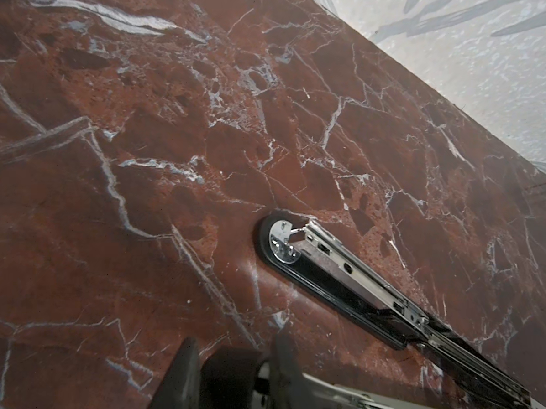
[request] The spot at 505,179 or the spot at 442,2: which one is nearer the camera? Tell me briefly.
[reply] Going with the spot at 442,2.
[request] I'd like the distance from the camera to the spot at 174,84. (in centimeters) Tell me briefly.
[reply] Around 21.5 cm.
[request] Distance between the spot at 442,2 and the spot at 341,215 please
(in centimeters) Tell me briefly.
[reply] Somewhere around 34.4 cm.
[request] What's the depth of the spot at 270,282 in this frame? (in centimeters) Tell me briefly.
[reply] That's 21.7 cm.
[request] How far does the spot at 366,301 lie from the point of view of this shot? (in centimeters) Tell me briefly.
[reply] 24.0 cm from the camera.
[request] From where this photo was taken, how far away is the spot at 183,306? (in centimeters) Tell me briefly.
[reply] The camera is 17.5 cm from the spot at 183,306.
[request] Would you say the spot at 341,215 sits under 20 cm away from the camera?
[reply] no
